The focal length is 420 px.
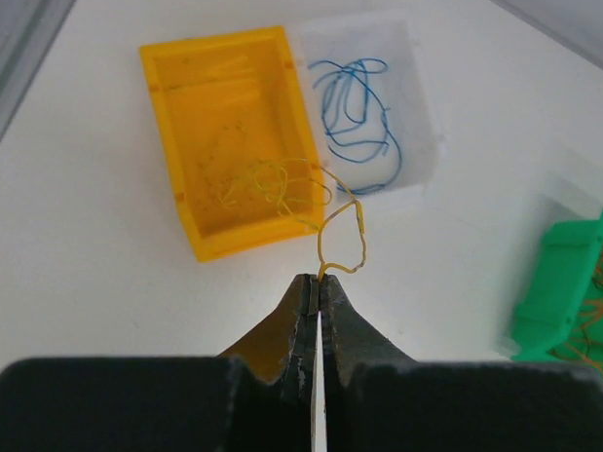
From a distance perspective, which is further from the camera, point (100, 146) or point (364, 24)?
point (100, 146)

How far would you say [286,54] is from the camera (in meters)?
0.358

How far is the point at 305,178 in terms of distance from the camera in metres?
0.382

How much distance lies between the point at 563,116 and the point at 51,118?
1.815 ft

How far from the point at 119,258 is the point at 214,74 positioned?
192mm

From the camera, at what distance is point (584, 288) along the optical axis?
0.390 m

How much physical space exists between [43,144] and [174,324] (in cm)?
20.4

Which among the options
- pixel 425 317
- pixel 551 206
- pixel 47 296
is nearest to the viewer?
pixel 47 296

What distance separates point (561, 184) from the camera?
483 mm

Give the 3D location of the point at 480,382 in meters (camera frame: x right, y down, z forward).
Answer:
(0.014, 0.012, 0.031)

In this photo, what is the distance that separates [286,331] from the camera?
0.091 metres

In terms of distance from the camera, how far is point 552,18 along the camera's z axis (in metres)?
0.493

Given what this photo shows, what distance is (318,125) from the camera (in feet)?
1.310

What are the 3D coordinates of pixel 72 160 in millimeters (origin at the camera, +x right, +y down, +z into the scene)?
(-211, -61, 401)

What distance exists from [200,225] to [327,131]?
159 mm

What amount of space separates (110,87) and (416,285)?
1.190 ft

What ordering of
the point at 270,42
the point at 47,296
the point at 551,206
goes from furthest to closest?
the point at 551,206 > the point at 47,296 > the point at 270,42

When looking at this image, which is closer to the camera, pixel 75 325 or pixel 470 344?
pixel 75 325

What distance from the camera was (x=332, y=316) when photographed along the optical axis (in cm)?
10.1

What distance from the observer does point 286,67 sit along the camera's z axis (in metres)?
0.360

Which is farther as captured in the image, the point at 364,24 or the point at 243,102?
the point at 243,102

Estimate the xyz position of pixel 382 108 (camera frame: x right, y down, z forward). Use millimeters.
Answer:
(87, -125, 450)

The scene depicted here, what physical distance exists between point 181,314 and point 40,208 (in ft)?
0.520
